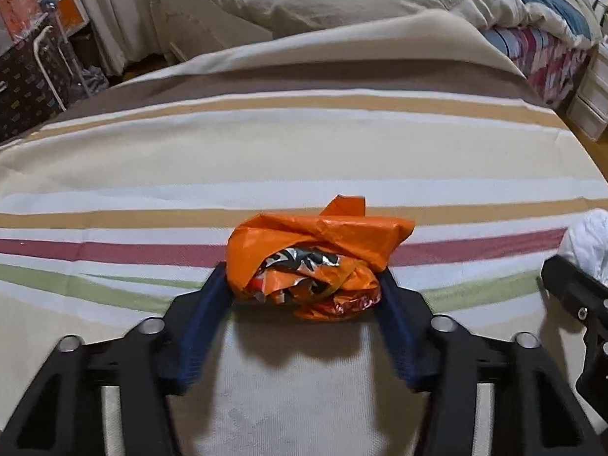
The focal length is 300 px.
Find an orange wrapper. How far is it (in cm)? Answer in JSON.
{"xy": [321, 261], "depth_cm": 9.0}
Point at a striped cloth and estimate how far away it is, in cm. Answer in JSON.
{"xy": [77, 228], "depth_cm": 14.0}
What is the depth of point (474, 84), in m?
0.20
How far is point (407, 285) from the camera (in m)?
0.12
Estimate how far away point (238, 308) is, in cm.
11.5
